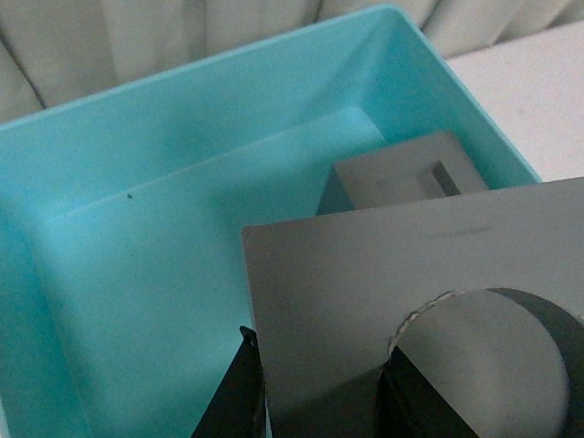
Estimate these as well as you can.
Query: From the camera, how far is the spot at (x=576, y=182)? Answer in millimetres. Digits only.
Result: 93
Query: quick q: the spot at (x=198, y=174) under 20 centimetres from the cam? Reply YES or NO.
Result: NO
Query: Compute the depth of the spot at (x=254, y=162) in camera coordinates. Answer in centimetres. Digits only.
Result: 39
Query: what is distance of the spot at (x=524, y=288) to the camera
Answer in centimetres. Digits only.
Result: 9
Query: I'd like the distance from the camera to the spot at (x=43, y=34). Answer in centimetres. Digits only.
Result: 26
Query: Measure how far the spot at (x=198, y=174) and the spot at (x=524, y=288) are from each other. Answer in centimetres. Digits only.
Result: 32
